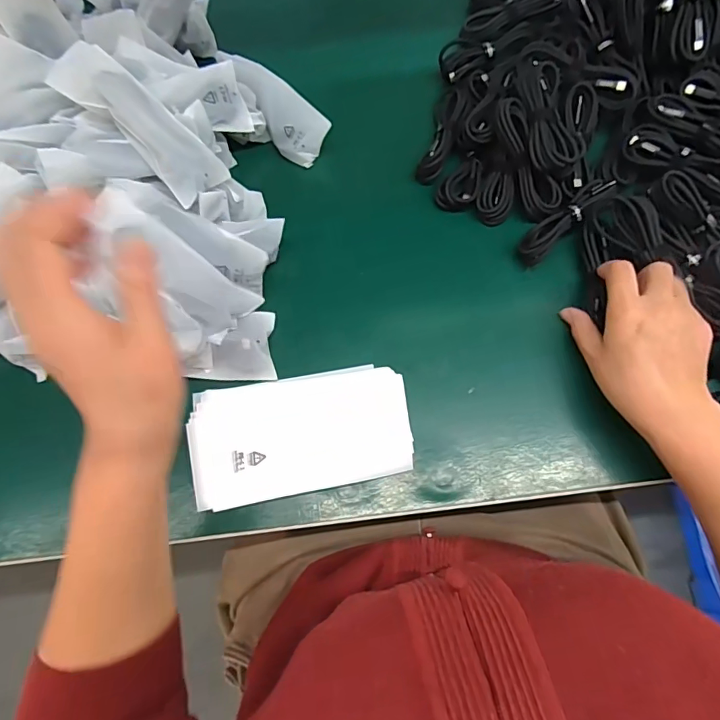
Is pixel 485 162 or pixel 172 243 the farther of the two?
pixel 485 162

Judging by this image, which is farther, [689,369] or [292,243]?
[292,243]

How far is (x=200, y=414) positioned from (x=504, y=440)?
254mm

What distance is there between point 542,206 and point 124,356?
0.386 meters

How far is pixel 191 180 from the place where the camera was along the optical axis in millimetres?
393

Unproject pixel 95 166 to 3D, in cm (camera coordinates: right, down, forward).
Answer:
(-22.0, -16.1, 38.4)

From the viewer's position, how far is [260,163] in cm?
49.2

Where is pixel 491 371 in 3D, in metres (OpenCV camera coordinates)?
(0.116, 0.010, 0.408)

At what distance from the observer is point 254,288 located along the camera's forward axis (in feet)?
1.345

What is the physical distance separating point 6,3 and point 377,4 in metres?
0.433

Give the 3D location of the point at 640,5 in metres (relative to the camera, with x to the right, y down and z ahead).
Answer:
(0.272, -0.344, 0.449)

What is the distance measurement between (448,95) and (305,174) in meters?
0.172

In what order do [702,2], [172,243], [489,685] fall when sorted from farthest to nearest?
[702,2], [172,243], [489,685]

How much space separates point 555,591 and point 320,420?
22.0 cm

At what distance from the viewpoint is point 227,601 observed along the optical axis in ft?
1.586

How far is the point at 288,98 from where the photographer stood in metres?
0.456

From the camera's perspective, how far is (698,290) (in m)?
0.406

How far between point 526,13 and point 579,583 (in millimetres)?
550

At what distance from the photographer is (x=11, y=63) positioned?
0.403m

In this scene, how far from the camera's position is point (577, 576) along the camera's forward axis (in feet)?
0.773

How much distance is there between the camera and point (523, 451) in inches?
15.11

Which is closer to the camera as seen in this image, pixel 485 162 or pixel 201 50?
pixel 485 162

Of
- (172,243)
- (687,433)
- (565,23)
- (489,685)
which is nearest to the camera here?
(489,685)
